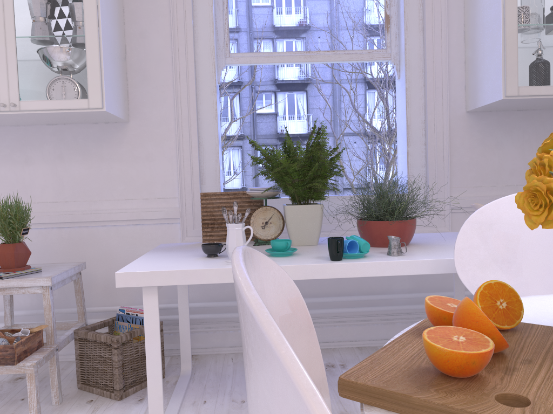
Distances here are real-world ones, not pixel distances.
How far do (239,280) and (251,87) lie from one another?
577cm

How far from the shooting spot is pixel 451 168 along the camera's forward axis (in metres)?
2.59

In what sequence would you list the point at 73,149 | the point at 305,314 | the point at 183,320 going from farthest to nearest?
the point at 73,149
the point at 183,320
the point at 305,314

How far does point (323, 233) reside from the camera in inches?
101

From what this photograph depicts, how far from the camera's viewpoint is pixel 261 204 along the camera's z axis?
7.37ft

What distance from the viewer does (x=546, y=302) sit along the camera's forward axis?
0.96 meters

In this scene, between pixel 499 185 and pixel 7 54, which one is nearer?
pixel 7 54

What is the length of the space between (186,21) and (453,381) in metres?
2.37

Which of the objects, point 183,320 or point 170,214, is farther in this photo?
point 170,214

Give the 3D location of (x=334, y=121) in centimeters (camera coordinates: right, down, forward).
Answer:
(71, -106, 589)

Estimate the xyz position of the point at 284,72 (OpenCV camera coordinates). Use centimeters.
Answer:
(10, -164, 584)

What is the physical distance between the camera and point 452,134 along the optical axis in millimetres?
2582

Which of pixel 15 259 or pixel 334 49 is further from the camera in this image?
pixel 334 49

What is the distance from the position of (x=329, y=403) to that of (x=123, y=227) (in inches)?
85.3

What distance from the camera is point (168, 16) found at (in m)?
2.50

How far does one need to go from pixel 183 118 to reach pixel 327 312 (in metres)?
1.28

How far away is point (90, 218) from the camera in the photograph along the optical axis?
2.51 meters

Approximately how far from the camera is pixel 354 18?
2678 millimetres

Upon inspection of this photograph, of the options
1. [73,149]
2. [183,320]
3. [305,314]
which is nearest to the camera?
[305,314]

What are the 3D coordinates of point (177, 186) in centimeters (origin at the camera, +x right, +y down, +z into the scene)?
(-53, -11, 254)

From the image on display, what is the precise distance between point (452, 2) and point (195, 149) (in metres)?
1.57

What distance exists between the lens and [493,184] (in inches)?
103

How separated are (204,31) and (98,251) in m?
1.30
